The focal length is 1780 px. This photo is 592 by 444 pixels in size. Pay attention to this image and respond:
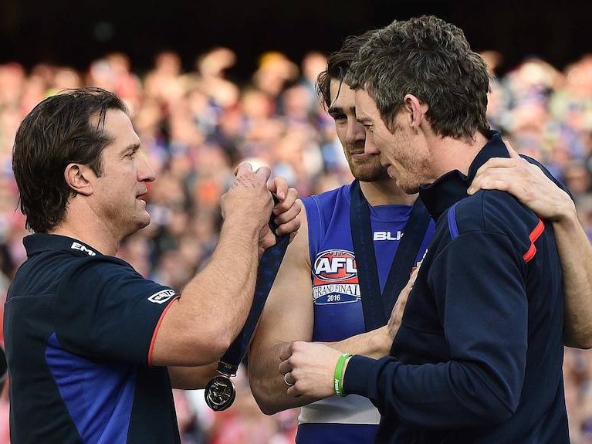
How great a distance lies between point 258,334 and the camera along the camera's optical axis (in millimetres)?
6101

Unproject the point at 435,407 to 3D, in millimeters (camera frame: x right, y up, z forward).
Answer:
(329, -436, 4192)

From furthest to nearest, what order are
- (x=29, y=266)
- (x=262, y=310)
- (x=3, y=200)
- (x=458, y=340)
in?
(x=3, y=200)
(x=262, y=310)
(x=29, y=266)
(x=458, y=340)

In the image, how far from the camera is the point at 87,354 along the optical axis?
4694 millimetres

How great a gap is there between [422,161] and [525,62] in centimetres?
2082

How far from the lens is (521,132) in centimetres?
2094

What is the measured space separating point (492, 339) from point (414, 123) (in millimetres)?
931

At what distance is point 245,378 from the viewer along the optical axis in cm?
1514

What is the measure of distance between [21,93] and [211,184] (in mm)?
3402

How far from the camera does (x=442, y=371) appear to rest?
13.7 ft

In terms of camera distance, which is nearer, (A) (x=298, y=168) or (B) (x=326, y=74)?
(B) (x=326, y=74)

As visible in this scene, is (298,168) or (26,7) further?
(26,7)

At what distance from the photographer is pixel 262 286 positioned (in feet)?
19.0

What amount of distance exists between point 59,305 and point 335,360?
29.1 inches

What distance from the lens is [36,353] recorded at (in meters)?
4.78

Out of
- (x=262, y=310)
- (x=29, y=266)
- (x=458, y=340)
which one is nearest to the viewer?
(x=458, y=340)

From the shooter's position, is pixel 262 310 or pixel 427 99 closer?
pixel 427 99

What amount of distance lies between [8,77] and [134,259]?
202 inches

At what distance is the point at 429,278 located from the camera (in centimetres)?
439

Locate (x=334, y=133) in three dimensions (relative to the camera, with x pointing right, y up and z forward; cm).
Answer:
(43, 98, 1977)

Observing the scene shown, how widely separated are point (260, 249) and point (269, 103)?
16.1 meters

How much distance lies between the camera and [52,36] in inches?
1010

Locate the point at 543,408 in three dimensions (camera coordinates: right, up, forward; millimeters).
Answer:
(625, -471, 4493)
